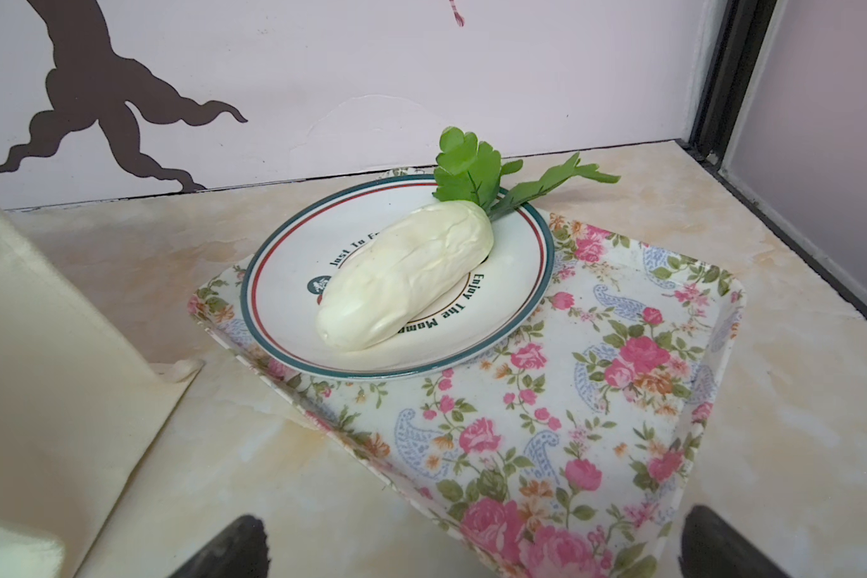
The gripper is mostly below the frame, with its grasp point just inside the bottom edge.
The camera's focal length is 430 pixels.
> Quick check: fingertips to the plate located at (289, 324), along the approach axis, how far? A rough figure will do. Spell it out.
six inches
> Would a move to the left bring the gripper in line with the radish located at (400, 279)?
yes
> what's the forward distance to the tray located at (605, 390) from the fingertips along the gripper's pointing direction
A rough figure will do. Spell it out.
five inches
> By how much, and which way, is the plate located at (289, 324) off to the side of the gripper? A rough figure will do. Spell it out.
five inches left
